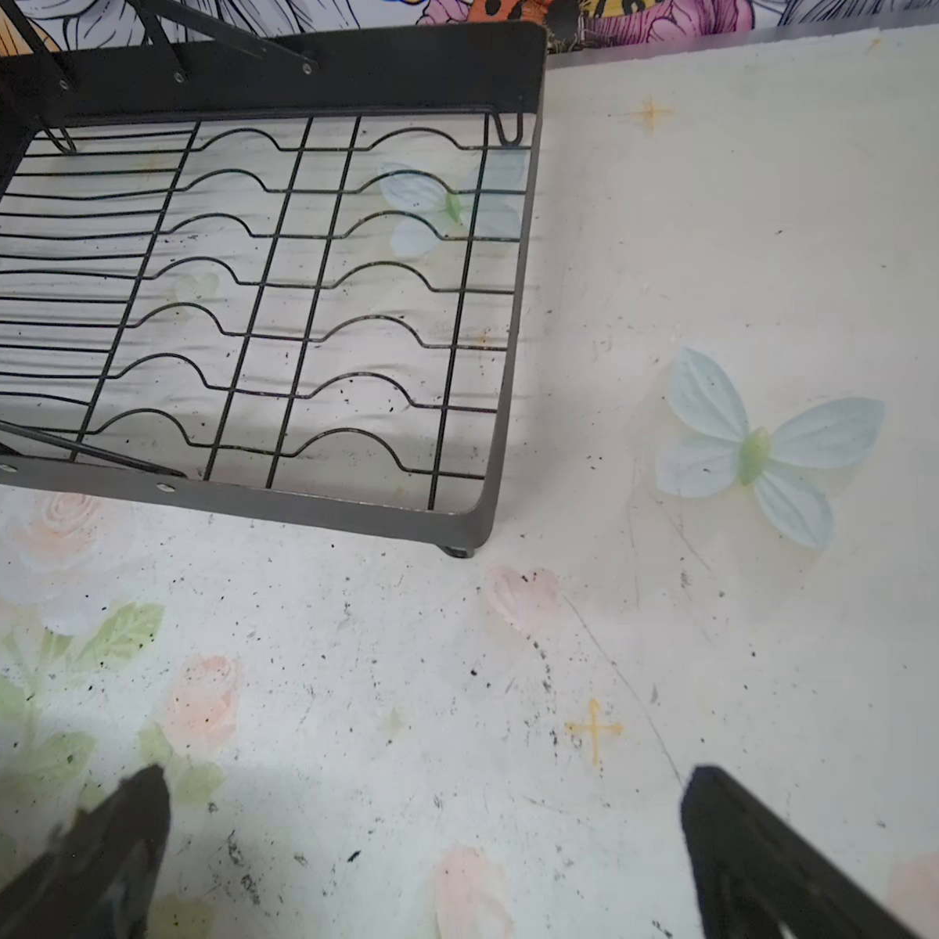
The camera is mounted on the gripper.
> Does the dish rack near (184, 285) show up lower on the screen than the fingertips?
No.
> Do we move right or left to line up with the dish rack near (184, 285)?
Left.
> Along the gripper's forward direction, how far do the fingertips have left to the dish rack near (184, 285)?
12 inches.
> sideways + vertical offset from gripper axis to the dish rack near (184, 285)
6 inches to the left and 2 inches up.
